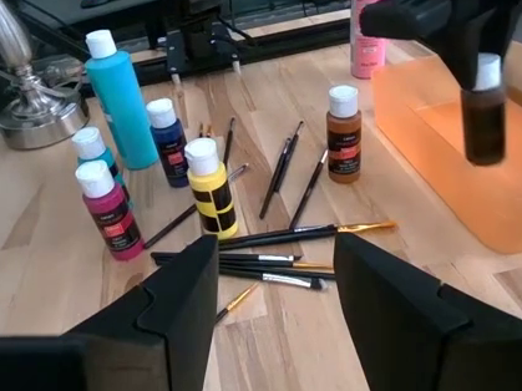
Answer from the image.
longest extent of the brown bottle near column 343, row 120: 10.0 cm
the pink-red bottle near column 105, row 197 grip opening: 3.1 cm
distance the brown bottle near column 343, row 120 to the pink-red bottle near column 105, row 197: 22.8 cm
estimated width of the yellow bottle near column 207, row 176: 3.2 cm
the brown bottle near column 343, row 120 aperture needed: 3.1 cm
